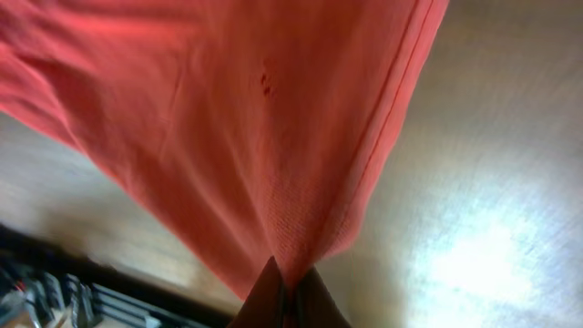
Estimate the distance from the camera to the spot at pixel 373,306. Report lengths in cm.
26.9
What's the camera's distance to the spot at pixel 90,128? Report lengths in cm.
26.5
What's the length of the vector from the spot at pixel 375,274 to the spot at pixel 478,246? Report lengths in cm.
8.2
